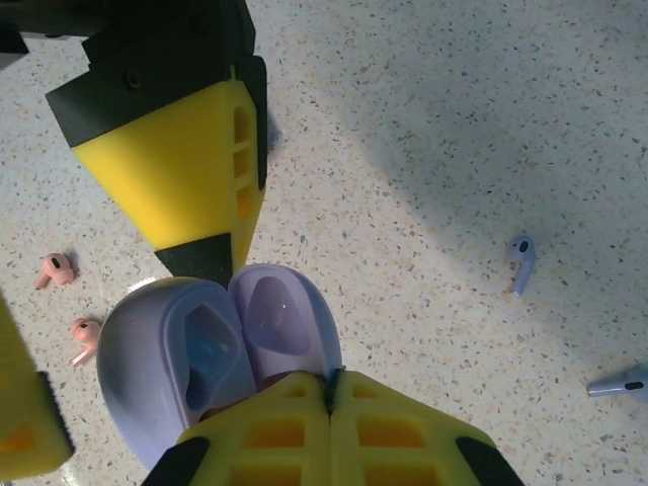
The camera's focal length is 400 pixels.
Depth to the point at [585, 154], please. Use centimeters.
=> ~22 cm
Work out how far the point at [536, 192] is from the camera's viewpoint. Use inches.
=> ~9 in
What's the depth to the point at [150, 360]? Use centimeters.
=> ~7 cm
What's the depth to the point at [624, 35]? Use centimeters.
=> ~23 cm
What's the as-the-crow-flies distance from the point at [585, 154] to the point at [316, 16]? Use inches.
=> ~8 in
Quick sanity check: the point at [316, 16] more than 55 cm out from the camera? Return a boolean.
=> false
